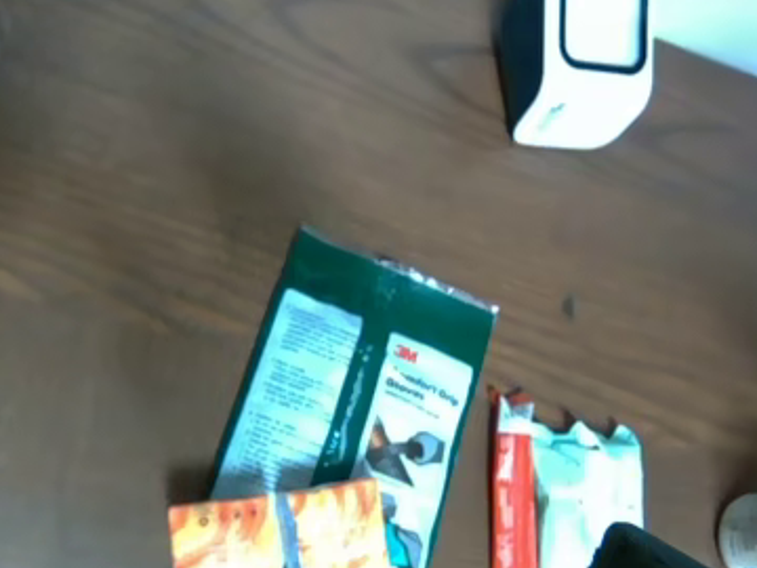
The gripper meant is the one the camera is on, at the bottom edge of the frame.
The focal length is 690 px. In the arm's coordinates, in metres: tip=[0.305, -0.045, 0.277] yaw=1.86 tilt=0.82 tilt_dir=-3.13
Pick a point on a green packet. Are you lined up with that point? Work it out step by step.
Green packet: pixel (362, 369)
Spot straight below the gripper: (128, 548)
Offset right in the picture ≈ 0.128 m
Offset up in the picture ≈ 0.104 m
Picture right, in the arm's axes = (cos(yaw), sin(yaw)) = (cos(1.86), sin(1.86)) = (-0.285, 0.958)
Picture up, in the arm's axes = (-sin(yaw), cos(yaw)) = (-0.958, -0.285)
Move = offset right * picture right + offset up * picture up = 0.128 * (-0.285, 0.958) + 0.104 * (-0.958, -0.285) = (-0.136, 0.093) m
Goal = tip + move = (0.305, -0.045) + (-0.136, 0.093) = (0.169, 0.048) m
Distance to move = sqrt((-0.136)^2 + 0.093^2) = 0.165 m
Lined up (within 0.02 m)? 0.165 >= 0.02, so no
